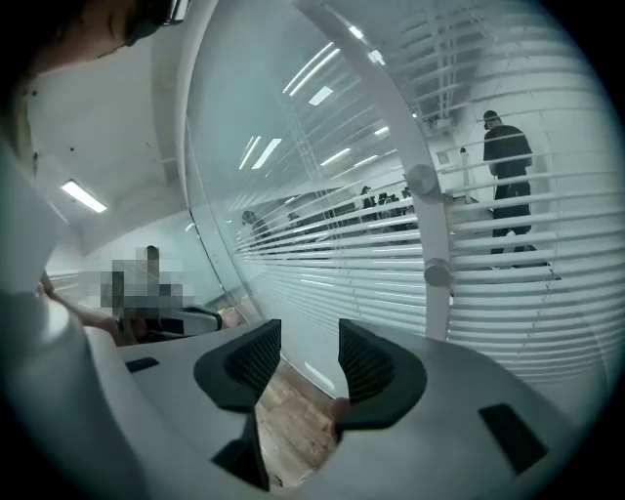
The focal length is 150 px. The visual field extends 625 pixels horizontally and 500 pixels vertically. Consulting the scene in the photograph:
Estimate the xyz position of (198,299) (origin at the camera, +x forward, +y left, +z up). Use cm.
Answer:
(321.8, 296.5, -134.9)

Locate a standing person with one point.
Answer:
(507, 187)

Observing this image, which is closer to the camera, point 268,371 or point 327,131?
point 268,371

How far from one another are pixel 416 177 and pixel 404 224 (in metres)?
0.062

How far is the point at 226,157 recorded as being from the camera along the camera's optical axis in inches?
18.73

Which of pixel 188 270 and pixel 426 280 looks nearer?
pixel 426 280

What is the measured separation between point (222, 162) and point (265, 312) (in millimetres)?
943

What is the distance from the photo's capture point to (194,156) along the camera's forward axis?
90.5 centimetres

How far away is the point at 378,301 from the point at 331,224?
169 mm

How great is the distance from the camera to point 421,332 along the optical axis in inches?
8.08

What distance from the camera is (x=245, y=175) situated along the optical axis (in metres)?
0.416

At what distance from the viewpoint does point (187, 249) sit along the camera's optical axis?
3.181 m

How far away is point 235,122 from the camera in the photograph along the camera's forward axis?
1.136 feet

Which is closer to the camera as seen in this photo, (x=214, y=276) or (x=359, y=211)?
(x=359, y=211)

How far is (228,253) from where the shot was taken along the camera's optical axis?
103.9 cm

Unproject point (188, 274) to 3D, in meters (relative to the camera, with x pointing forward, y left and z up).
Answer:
(3.138, 3.160, -0.691)

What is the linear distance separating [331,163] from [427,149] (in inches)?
5.43

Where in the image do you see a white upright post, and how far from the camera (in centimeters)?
(437,229), 14.6 centimeters

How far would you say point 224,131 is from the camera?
41.8cm
